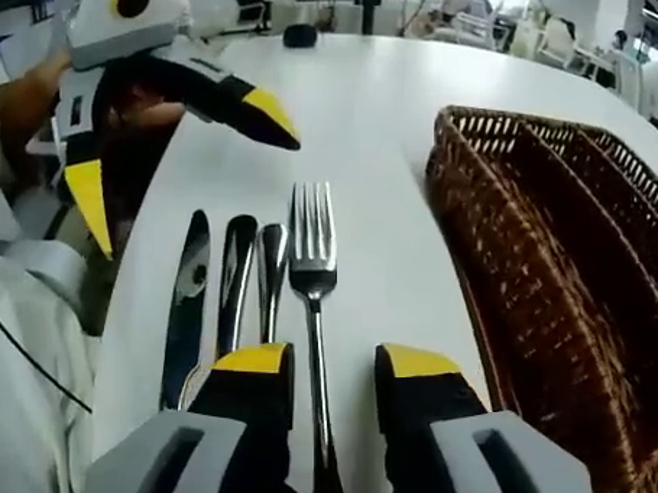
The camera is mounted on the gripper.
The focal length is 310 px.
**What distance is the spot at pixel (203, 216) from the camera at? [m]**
The camera is 0.186 m from the spot at pixel (203, 216).

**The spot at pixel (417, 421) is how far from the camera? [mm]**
Around 67 mm.

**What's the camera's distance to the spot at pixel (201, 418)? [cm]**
The camera is 6.7 cm from the spot at pixel (201, 418).

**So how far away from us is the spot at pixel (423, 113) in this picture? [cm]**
Depth: 29.4 cm.

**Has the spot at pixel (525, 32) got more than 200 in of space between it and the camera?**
Nope

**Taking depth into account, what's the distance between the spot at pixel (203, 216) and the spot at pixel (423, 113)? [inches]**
approx 9.6 in

